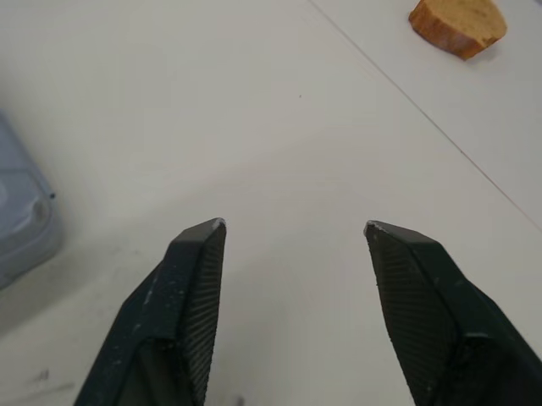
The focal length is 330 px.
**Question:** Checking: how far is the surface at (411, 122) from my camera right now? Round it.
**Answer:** It's 27 cm away.

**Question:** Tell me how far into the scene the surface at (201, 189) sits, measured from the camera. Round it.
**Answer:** The camera is 18 cm from the surface at (201, 189).

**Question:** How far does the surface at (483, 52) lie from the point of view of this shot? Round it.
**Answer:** Somewhere near 36 cm.

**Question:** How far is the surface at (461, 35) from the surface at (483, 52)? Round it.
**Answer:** About 6 cm apart.

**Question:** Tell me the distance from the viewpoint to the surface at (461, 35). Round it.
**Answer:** About 32 cm.

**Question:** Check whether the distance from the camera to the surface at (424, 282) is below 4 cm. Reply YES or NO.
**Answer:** NO.

